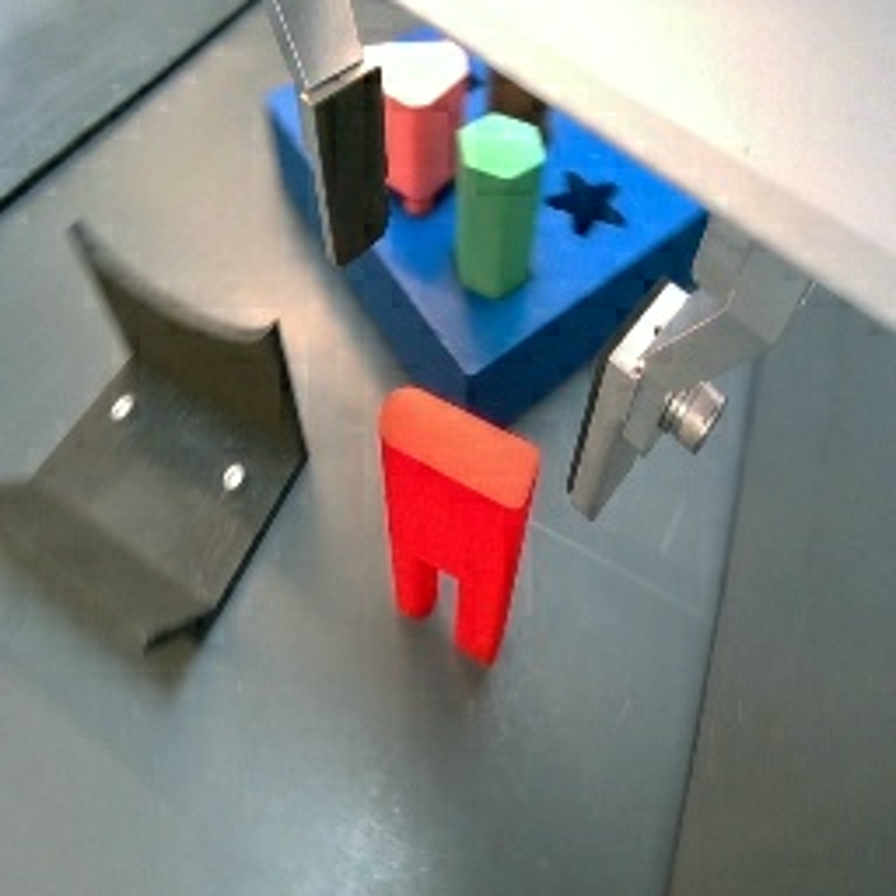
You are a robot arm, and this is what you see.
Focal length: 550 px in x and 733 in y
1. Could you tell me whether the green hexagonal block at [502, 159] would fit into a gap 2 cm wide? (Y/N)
N
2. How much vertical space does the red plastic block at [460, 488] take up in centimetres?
Its top is 10.1 cm up.
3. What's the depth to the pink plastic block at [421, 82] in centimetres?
Depth: 27.0 cm.
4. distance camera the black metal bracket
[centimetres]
The camera is 26.9 cm from the black metal bracket.
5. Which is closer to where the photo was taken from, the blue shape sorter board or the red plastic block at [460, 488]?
The red plastic block is closer.
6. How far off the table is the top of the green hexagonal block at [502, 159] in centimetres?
It reaches 10.1 cm.
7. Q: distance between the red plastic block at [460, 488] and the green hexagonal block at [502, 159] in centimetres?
It's about 13.0 cm.
